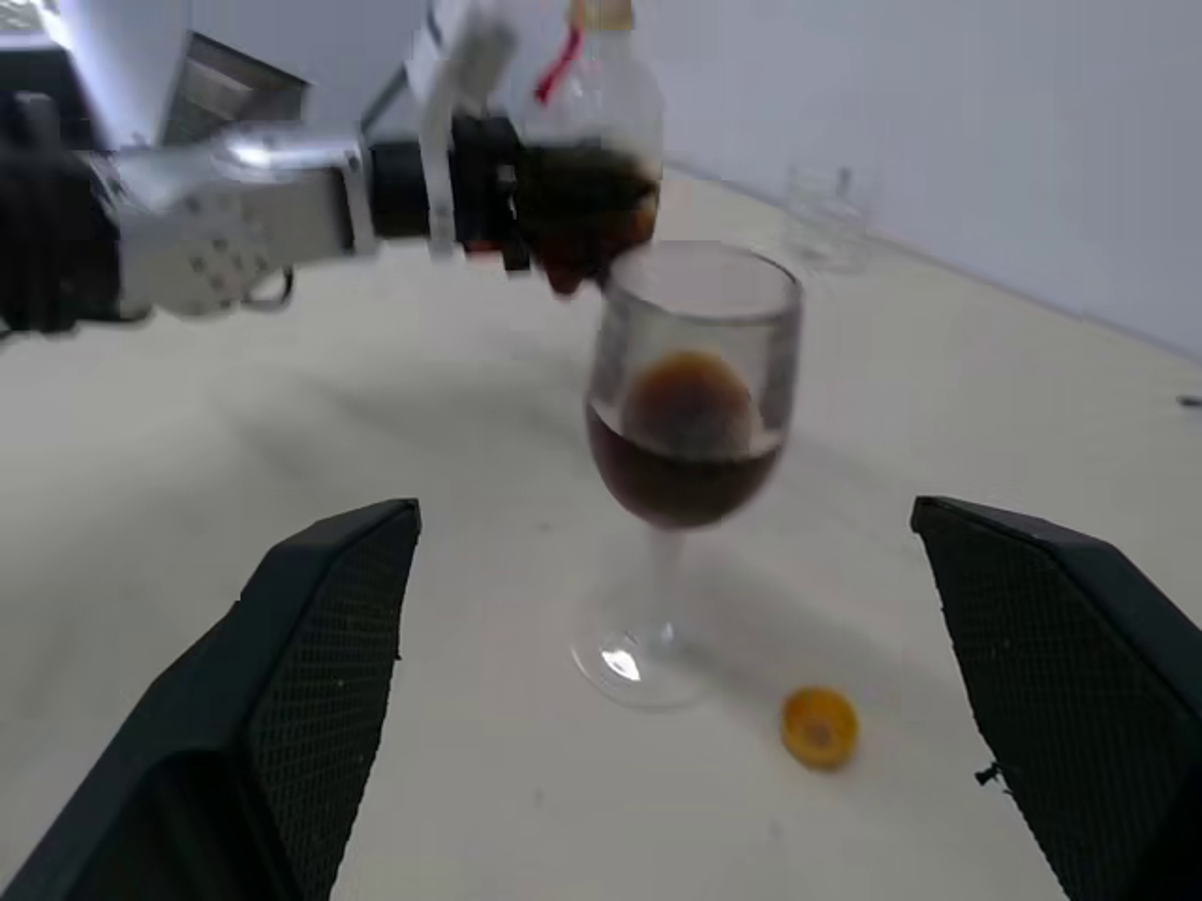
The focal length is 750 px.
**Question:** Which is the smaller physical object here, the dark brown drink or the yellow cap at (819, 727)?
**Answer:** the yellow cap

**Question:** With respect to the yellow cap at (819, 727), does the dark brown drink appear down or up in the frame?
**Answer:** up

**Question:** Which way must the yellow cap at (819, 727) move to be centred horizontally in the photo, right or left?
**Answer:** left

